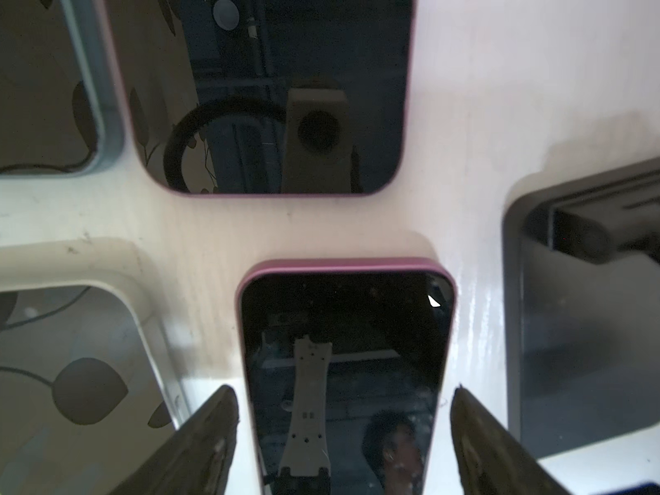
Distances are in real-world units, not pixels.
What is the direct line distance between pixel (595, 421) and pixel (147, 275)? A rough figure will do. Estimated: 185 mm.
Judge whether pixel (44, 51) lies more than 30 mm away from the camera. Yes or no? Yes
Less than 50 mm between the lens and pixel (595, 421)? Yes or no? No
Would you say pixel (582, 82) sits under 200 mm away from the camera? Yes or no? Yes
Estimate depth: pixel (147, 275). A rough figure will do. Maybe 92 mm.
Say which is nearer to the lens: pixel (465, 303) or pixel (62, 56). Pretty sure it's pixel (62, 56).
In this image, is pixel (83, 144) over 180 mm away from the camera? Yes or no? No
